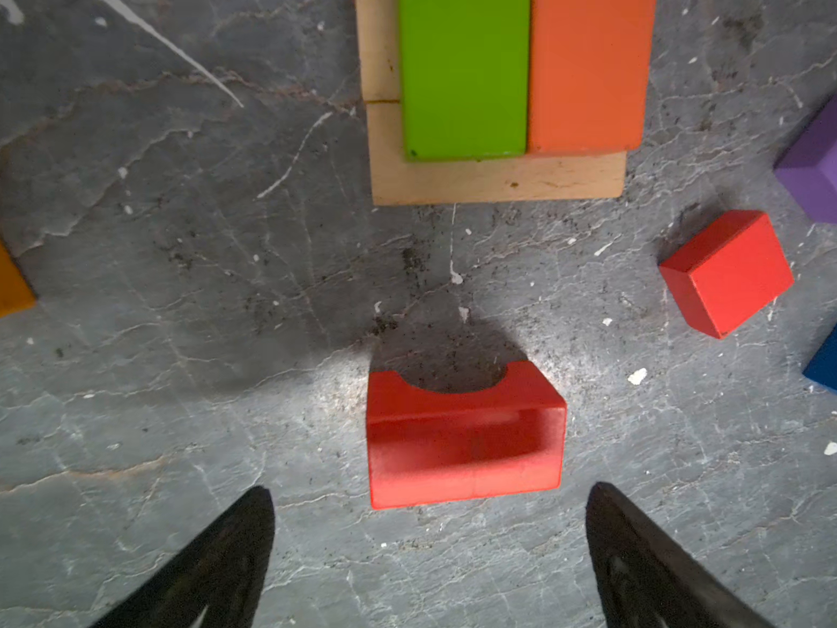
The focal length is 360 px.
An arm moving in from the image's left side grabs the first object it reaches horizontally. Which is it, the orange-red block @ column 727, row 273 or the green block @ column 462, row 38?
The green block.
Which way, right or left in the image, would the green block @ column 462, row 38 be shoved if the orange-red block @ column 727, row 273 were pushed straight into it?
Left.
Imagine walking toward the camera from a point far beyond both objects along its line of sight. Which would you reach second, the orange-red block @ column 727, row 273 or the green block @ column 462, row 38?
The green block.
